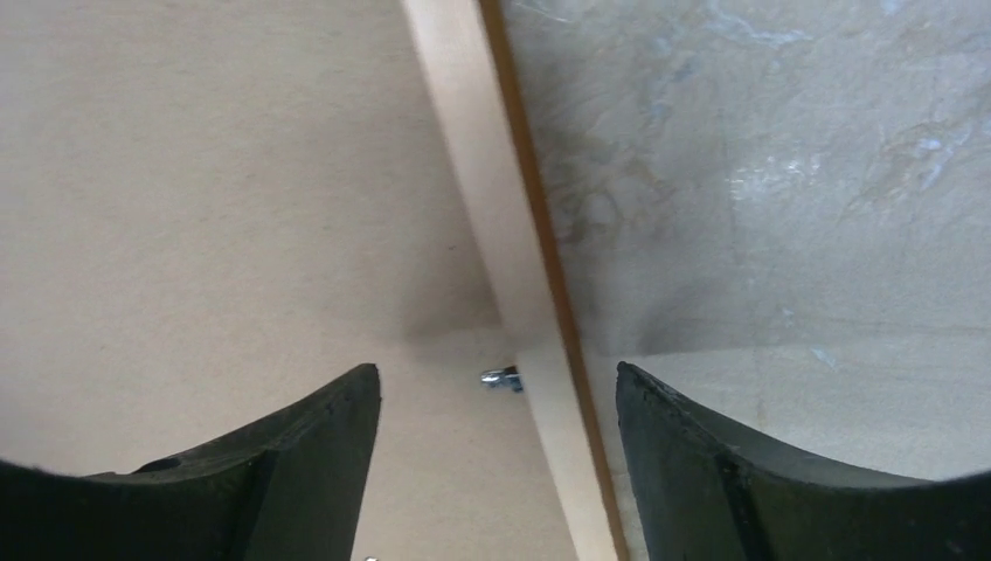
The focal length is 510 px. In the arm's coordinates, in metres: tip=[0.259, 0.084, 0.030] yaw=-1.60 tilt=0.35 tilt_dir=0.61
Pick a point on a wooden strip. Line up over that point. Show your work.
Wooden strip: pixel (459, 32)
Going straight down, the gripper lands at: (509, 344)
Offset right in the image ~ -0.012 m
Offset up in the image ~ 0.090 m
Image right, in the arm's axes = (cos(yaw), sin(yaw)) = (cos(-1.60), sin(-1.60)) = (-0.029, -1.000)
Image up, in the arm's axes = (-sin(yaw), cos(yaw)) = (1.000, -0.029)
Move = offset right * image right + offset up * image up = -0.012 * (-0.029, -1.000) + 0.090 * (1.000, -0.029) = (0.090, 0.009) m
New position = tip + move = (0.259, 0.084) + (0.090, 0.009) = (0.349, 0.093) m
Length of the move = sqrt(0.090**2 + 0.009**2) = 0.090 m
Already lined up (within 0.02 m)? 0.090 >= 0.02, so no
